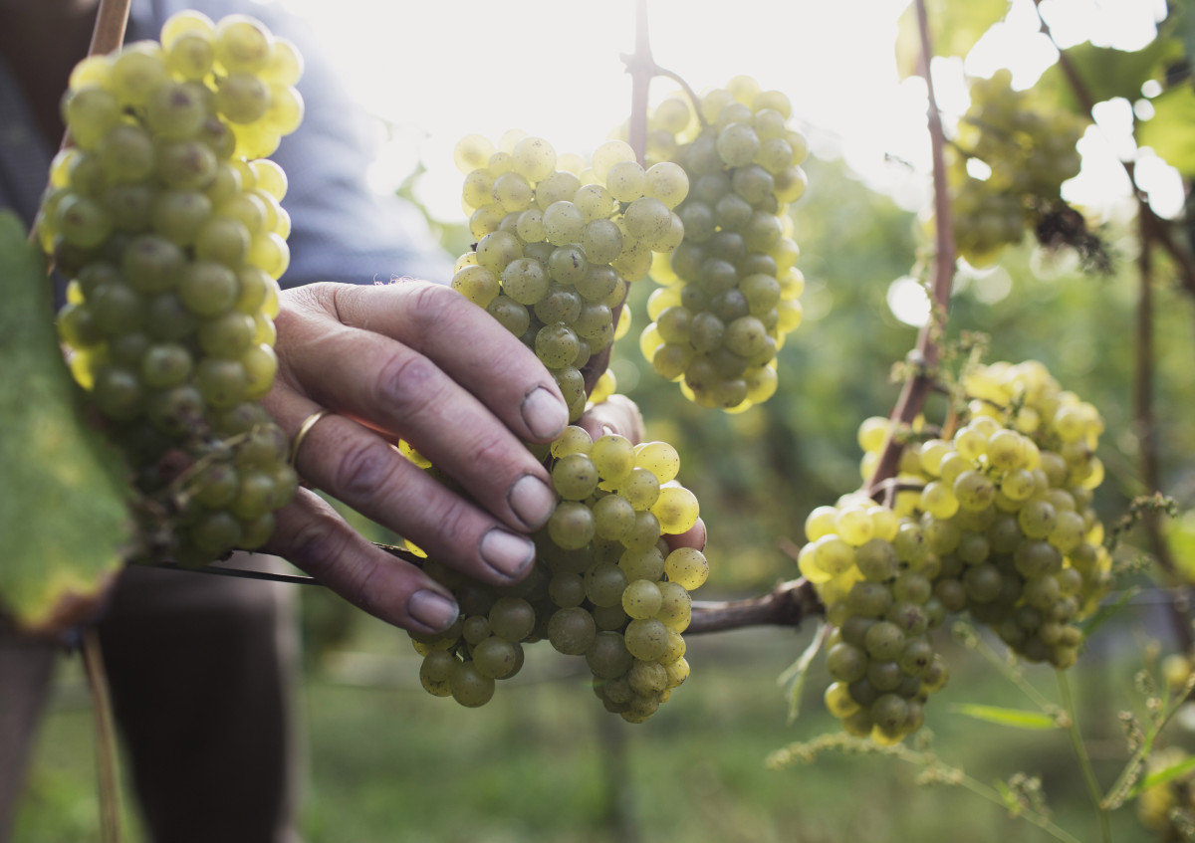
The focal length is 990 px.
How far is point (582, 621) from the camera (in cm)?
37.4
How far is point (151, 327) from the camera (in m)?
0.31
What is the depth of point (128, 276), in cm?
30.4
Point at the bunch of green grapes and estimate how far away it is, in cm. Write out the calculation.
Position in the image: (179, 270)
Opposite edges: (169, 22), (193, 561)
Apparent span = sqrt((193 - 169)^2 + (561 - 22)^2) = 540 px
Physical span: about 17.0 cm
Distance = focal length * physical span / apparent span = 990 * 17.0 / 540 = 31.2 cm
